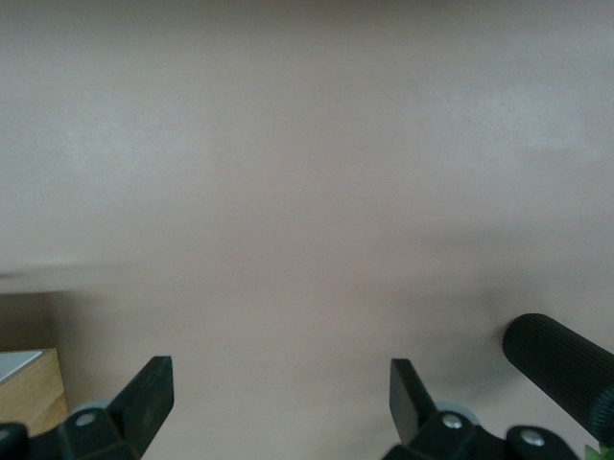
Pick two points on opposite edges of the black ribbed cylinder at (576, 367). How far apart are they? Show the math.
Actual size ≈ 9.0 cm
Edge pixels: (549, 397), (596, 346)
Size in pixels = √((596 − 549)² + (397 − 346)²) = 69 px
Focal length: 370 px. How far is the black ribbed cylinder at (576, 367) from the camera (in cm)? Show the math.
Distance = focal length × actual size ÷ size in pixels = 370 × 9.0 ÷ 69 = 48.3 cm
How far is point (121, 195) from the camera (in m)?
0.541
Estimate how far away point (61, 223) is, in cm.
54.4
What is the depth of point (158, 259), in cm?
55.8
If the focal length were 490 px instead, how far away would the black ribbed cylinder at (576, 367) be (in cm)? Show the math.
Distance = focal length × actual size ÷ size in pixels = 490 × 9.0 ÷ 69 = 63.9 cm
